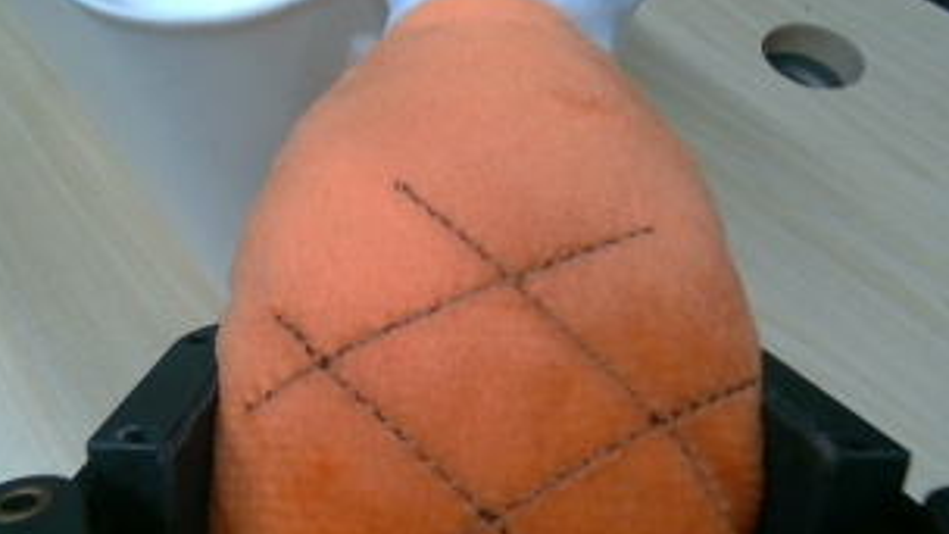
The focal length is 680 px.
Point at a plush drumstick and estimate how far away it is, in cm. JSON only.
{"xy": [488, 463], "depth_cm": 6.8}
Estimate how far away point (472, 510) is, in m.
0.067
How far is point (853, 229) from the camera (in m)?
0.288
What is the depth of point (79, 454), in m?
0.241
